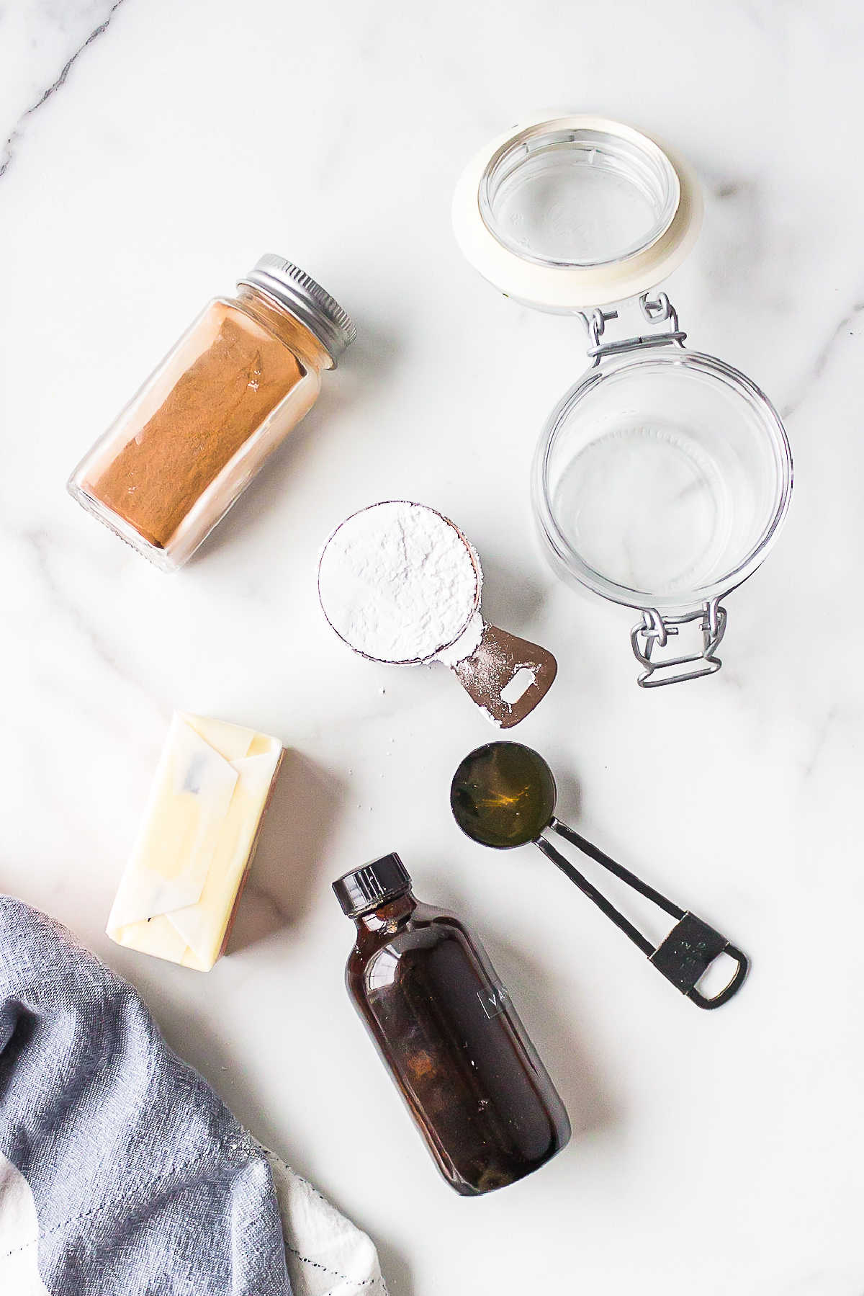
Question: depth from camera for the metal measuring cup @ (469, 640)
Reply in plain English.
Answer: Along the camera's viewing axis, the metal measuring cup @ (469, 640) is 0.407 metres out.

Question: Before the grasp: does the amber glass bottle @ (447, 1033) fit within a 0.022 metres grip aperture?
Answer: no

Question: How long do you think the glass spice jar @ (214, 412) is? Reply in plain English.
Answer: Lengthwise, the glass spice jar @ (214, 412) comes in at around 0.102 metres.

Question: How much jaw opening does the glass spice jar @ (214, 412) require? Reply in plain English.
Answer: Measured across, the glass spice jar @ (214, 412) comes to 0.046 metres.

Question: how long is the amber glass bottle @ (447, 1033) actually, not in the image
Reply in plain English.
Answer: A ruler laid along the amber glass bottle @ (447, 1033) would read about 0.112 metres.

